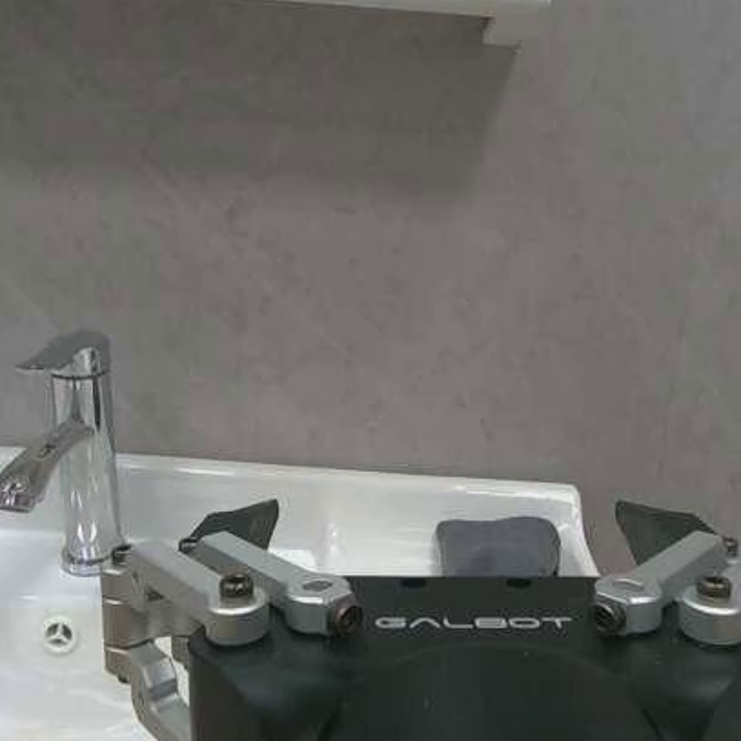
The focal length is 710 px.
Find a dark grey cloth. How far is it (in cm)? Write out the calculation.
Pixel: (521, 545)
Endpoints: (439, 547), (559, 547)
Apparent span = 559 − 439 = 120 px
Actual span ≈ 9.4 cm
Distance = focal length × actual span ÷ apparent span = 710 × 9.4 ÷ 120 = 55.6 cm
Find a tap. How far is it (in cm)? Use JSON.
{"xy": [77, 450], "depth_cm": 53.4}
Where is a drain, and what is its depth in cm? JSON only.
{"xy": [60, 636], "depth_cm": 52.4}
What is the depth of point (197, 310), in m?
0.600
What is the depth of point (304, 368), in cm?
61.3
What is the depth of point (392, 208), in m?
0.583
